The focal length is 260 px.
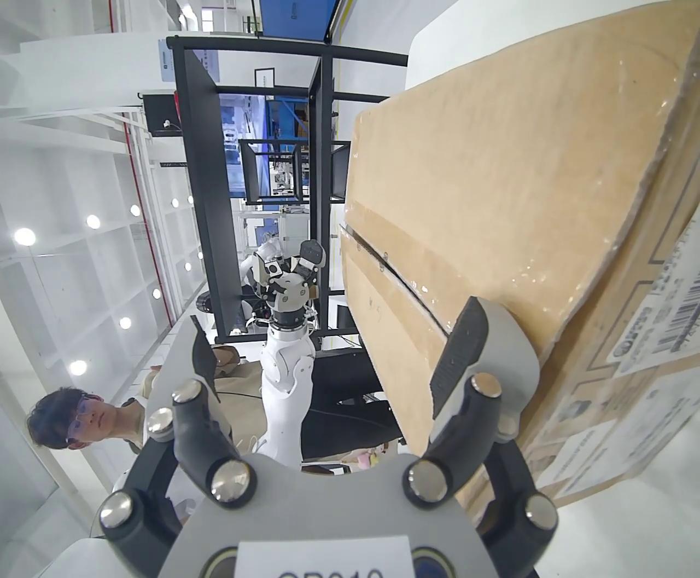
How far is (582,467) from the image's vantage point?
13.0 cm

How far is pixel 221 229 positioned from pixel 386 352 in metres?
0.776

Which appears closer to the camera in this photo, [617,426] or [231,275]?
[617,426]

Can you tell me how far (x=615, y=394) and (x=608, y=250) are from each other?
0.075 m

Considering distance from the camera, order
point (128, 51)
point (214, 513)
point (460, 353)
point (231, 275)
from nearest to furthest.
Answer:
point (214, 513), point (460, 353), point (231, 275), point (128, 51)

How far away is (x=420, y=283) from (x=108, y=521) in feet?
0.486

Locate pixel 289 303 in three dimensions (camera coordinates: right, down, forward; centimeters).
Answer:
(-9.3, 2.4, 47.1)

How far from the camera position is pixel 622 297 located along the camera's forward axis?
0.239ft

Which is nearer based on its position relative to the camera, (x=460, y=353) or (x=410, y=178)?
(x=460, y=353)

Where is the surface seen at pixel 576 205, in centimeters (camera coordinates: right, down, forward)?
(6.7, -2.4, 6.9)

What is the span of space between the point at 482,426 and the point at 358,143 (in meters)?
0.250

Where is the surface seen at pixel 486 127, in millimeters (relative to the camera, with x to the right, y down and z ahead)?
(57, -64, 97)

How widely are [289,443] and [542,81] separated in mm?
644

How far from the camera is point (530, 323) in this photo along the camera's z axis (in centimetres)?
8.3

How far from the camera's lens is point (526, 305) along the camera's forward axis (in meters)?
0.084

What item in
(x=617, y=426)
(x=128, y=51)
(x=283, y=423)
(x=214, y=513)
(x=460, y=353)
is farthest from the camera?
(x=128, y=51)

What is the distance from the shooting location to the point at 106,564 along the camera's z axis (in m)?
0.323

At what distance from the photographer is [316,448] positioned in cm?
81.7

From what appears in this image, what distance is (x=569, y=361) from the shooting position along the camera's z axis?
8.3 cm

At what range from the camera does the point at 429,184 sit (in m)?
0.137

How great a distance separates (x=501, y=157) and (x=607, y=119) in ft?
0.112

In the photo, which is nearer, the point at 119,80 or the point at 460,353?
the point at 460,353

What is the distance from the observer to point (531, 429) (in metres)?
0.099
